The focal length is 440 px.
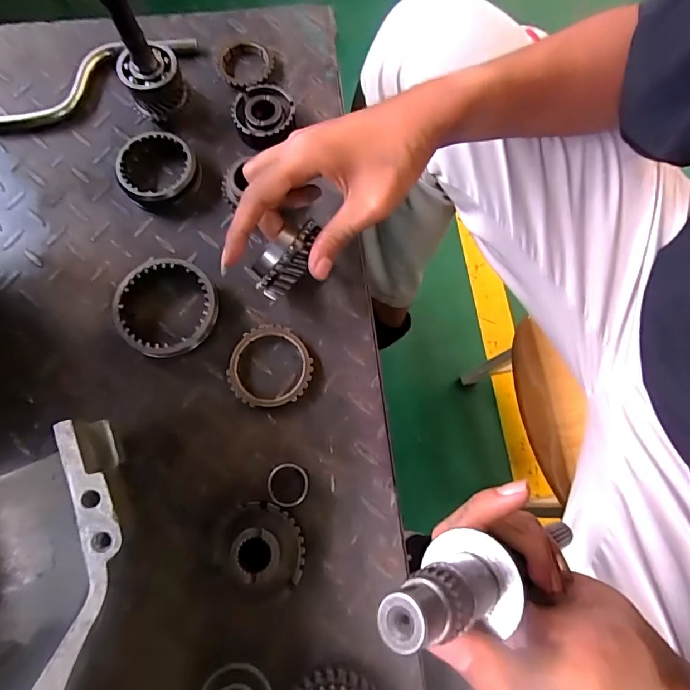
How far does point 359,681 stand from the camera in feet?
0.957

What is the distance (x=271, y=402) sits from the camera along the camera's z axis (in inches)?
13.37

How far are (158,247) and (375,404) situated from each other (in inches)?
9.31

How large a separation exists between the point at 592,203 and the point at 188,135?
1.336 ft

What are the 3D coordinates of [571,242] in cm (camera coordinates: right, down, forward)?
(24.1, -11.0, 46.6)

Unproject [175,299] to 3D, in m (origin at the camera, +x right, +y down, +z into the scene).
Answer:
(-0.146, -0.040, 0.375)

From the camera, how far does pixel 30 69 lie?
0.431 metres

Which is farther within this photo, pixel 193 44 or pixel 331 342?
pixel 193 44

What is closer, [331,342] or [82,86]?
[331,342]

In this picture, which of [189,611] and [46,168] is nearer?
[189,611]

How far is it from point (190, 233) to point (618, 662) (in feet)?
1.322

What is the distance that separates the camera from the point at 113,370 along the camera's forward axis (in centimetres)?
35.8

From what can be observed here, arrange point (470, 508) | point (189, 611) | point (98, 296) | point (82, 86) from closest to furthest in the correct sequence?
point (470, 508) → point (189, 611) → point (98, 296) → point (82, 86)

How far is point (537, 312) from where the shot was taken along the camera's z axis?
0.517 metres

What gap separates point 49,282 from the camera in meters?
0.381

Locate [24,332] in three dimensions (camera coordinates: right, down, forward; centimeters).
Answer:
(-27.3, -1.1, 37.1)

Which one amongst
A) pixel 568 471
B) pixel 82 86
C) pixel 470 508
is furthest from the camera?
pixel 568 471

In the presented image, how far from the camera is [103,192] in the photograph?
0.403m

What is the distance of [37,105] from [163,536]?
41.6cm

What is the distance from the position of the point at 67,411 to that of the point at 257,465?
159mm

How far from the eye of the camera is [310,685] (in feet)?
0.947

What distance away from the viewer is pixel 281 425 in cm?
34.6

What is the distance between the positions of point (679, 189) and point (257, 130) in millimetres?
454
